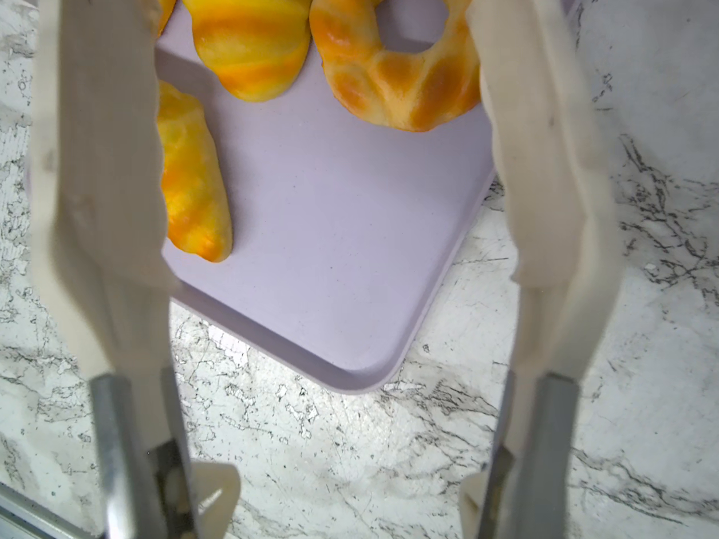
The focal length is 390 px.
50 cm: is the spot at pixel (710, 444) farther than that from the camera?

no

camera distance: the spot at pixel (259, 449) less than the spot at pixel (415, 102)?

no

What distance is the spot at pixel (260, 171) from the camera at? No need to be exact. Tell me briefly.

Maybe 23 cm.

Tell me the distance from the viewpoint to the spot at pixel (325, 307). No need to be exact. Tell me briefly.

Its depth is about 23 cm.

How far is it from the spot at pixel (710, 444) over to the spot at pixel (259, 449)? No need to be exact. Tell me briefly.

About 26 cm, straight-line.

